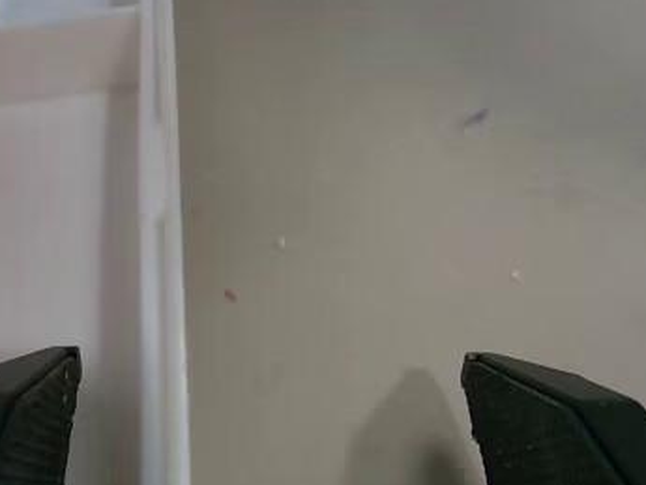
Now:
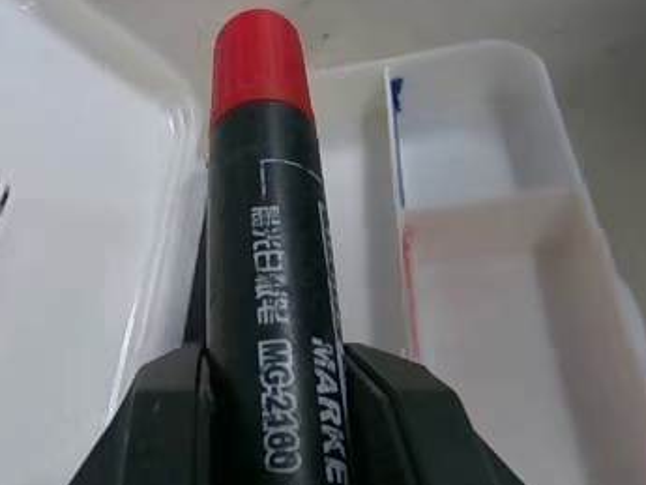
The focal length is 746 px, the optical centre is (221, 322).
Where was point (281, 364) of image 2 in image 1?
out of view
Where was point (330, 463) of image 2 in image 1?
out of view
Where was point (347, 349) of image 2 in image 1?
on the gripper
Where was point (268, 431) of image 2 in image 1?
out of view
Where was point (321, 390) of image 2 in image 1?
out of view
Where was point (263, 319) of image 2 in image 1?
out of view
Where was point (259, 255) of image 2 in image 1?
out of view
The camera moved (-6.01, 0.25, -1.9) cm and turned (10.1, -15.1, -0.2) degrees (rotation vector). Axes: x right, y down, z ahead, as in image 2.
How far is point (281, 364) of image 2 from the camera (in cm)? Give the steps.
Same point in image 1: out of view, so can't triangulate
Depth ≈ 8.5 cm
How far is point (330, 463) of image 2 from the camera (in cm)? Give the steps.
Same point in image 1: out of view, so can't triangulate
Depth ≈ 7.7 cm
